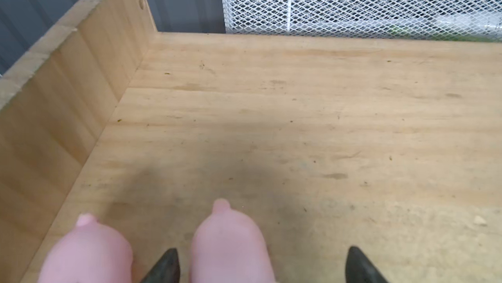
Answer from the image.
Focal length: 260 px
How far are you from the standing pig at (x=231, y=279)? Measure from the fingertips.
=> Roughly 1.2 cm.
